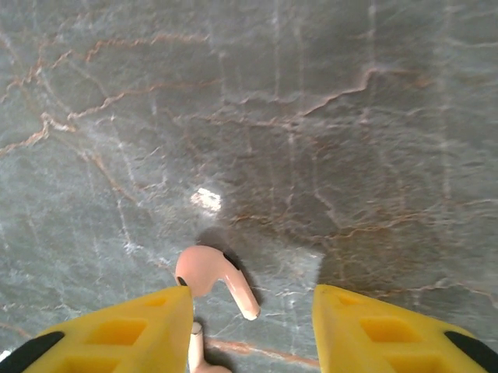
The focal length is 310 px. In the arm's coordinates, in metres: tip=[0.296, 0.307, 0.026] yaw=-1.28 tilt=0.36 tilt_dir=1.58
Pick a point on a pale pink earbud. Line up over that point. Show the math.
Pale pink earbud: at (201, 264)
Where the gripper would land: (262, 280)
Gap right in the image ≈ -0.019 m
Gap up in the image ≈ 0.007 m
Image right, in the arm's axes = (cos(yaw), sin(yaw)) = (cos(-1.28), sin(-1.28)) = (0.287, -0.958)
Image up, in the arm's axes = (-sin(yaw), cos(yaw)) = (0.958, 0.287)
Move = gap right × image right + gap up × image up = -0.019 × (0.287, -0.958) + 0.007 × (0.958, 0.287) = (0.001, 0.020) m
Goal = tip + move = (0.296, 0.307) + (0.001, 0.020) = (0.297, 0.327) m
Length of the move = √(0.001² + 0.020²) = 0.02002 m
Lined up to begin with (within 0.02 m)? 0.02002 ≥ 0.02, so no
